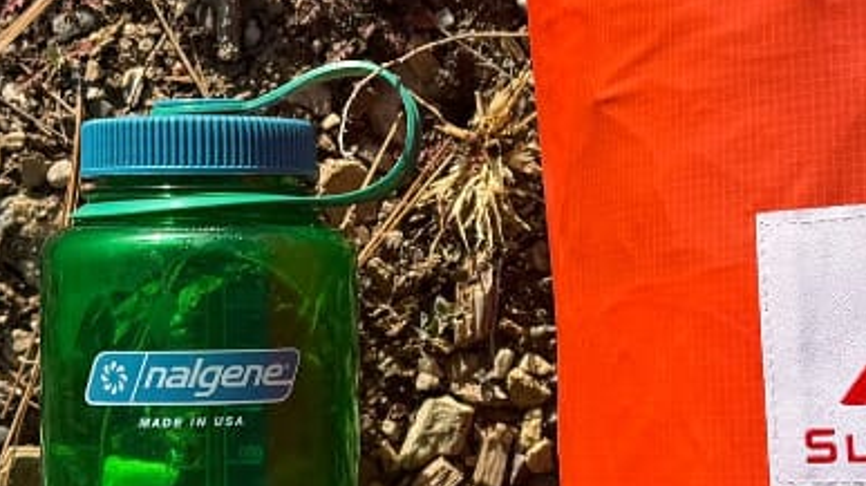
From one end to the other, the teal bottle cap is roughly 6.6 centimeters.
